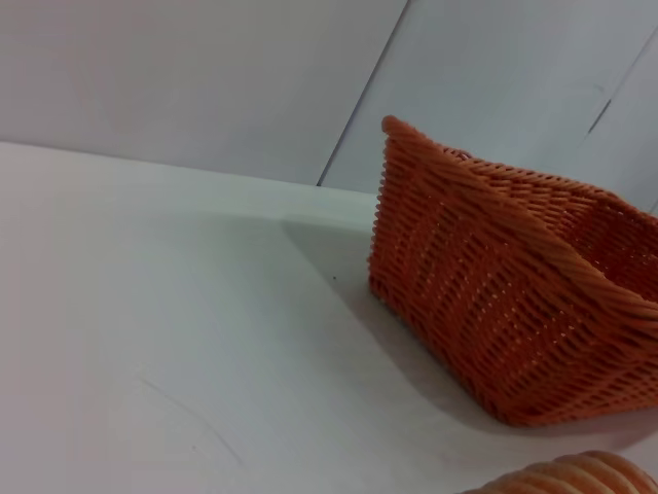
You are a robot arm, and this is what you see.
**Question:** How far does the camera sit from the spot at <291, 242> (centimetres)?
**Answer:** 39

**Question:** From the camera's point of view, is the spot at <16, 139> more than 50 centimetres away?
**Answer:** no

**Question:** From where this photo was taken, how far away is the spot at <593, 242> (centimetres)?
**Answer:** 49

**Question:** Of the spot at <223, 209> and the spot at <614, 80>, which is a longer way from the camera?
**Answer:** spot at <614, 80>

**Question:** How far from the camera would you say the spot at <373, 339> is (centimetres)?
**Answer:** 33

